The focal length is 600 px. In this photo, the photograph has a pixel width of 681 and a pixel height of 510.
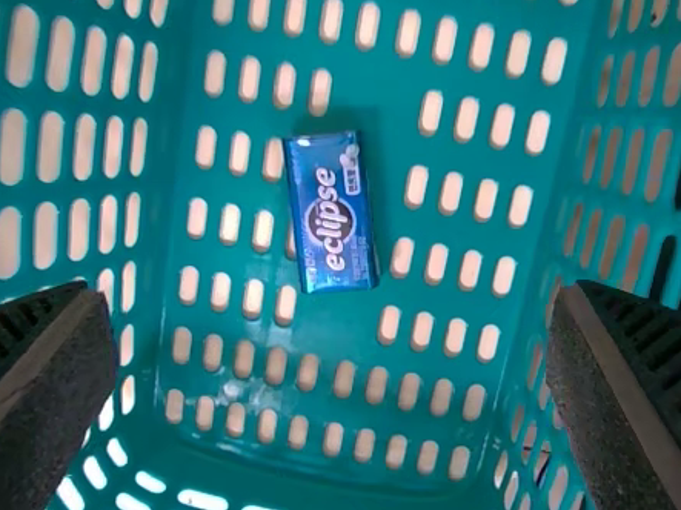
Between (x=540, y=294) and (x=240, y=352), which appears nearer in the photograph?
(x=540, y=294)

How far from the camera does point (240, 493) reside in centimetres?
32.5

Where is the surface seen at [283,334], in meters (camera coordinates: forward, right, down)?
(0.326, -0.030, 0.042)

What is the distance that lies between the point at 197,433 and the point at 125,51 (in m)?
0.208

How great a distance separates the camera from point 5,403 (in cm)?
8.5

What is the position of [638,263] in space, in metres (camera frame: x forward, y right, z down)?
(0.206, 0.106, 0.003)

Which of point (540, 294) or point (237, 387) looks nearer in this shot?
point (540, 294)

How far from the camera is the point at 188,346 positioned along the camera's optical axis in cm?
33.4

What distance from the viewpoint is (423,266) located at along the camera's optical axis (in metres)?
0.310

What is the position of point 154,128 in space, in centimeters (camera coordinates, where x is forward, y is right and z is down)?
(28.5, -8.7, -6.0)

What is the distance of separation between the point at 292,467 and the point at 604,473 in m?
0.276

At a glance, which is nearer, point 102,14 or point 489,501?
point 102,14

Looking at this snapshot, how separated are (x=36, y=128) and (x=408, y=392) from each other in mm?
217

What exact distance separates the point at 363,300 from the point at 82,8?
0.600 feet

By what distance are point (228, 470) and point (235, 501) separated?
0.069 ft

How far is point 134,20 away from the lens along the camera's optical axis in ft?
0.834

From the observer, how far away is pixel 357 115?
0.977 feet

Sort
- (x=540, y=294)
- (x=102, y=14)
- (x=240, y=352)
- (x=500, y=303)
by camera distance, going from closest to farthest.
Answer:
(x=102, y=14) < (x=540, y=294) < (x=500, y=303) < (x=240, y=352)

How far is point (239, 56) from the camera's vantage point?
0.297 meters

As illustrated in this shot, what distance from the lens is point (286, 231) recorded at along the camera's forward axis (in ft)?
1.029

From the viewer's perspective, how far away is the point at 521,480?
0.907 feet

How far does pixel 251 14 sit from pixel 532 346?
0.213 meters

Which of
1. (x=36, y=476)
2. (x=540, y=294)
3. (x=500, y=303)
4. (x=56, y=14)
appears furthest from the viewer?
(x=500, y=303)
